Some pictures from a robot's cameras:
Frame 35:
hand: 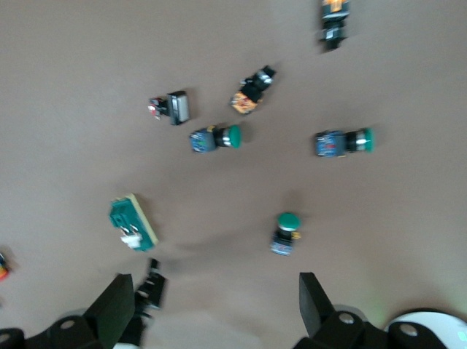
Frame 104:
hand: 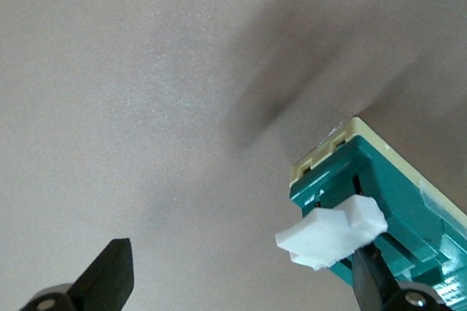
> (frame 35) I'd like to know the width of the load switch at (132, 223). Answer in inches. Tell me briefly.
About 2.1 in across.
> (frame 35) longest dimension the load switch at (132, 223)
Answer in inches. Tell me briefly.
About 4.8 in.
